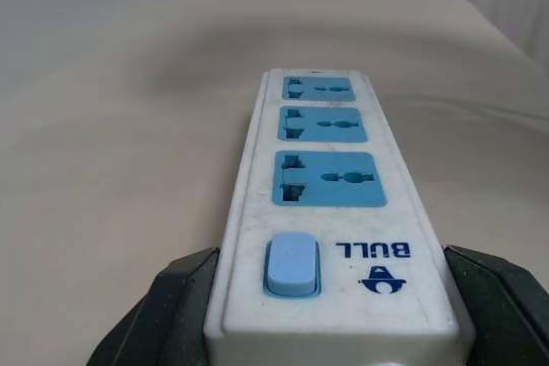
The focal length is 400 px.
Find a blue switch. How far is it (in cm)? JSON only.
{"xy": [293, 265], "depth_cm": 8.9}
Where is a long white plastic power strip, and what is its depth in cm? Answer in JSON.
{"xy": [336, 303], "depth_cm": 8.5}
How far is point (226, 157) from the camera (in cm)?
19.5
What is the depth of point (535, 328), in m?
0.065
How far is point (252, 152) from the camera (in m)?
0.142
